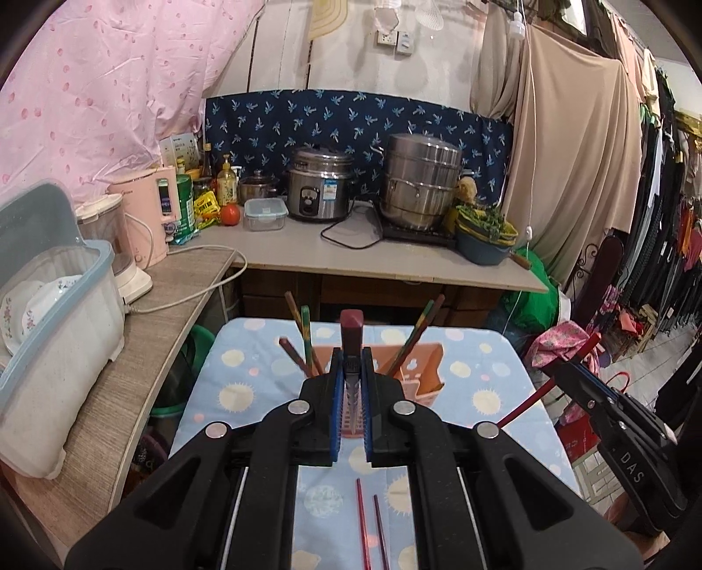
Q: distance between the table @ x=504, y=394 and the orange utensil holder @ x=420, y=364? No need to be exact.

24 cm.

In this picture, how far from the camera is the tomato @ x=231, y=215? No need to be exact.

87 cm.

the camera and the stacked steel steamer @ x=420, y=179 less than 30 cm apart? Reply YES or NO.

NO.

